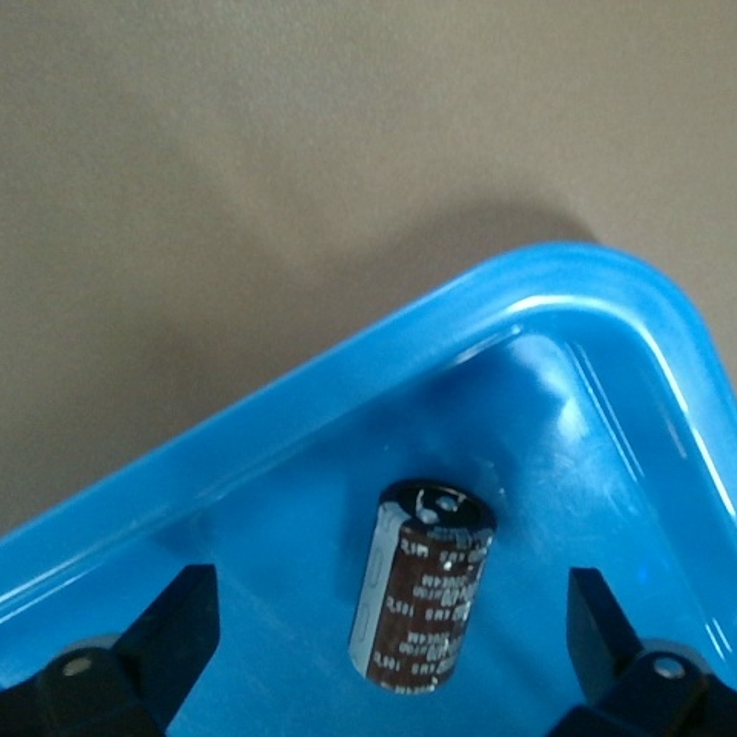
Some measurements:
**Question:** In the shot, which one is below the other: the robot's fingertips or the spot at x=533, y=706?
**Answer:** The spot at x=533, y=706

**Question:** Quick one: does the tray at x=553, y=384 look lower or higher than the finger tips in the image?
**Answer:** Higher

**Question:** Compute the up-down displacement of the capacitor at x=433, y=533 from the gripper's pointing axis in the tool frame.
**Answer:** 2.8 cm up

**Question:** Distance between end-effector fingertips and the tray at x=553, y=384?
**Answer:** Approx. 7.4 cm

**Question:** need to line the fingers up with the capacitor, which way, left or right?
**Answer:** Right

